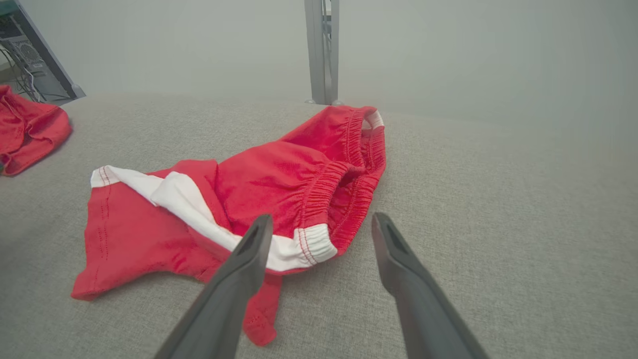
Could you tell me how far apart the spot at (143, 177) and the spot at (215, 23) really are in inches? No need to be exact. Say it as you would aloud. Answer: twenty-three inches
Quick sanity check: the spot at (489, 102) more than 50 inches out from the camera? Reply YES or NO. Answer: NO
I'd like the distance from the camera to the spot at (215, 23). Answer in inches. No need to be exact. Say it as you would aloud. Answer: twenty-four inches
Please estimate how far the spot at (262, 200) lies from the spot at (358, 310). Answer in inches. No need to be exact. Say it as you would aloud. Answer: four inches
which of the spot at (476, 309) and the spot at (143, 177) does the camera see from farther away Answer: the spot at (143, 177)
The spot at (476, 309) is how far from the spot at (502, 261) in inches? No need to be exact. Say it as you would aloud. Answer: two inches
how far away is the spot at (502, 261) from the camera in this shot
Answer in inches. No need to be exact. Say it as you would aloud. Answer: seven inches
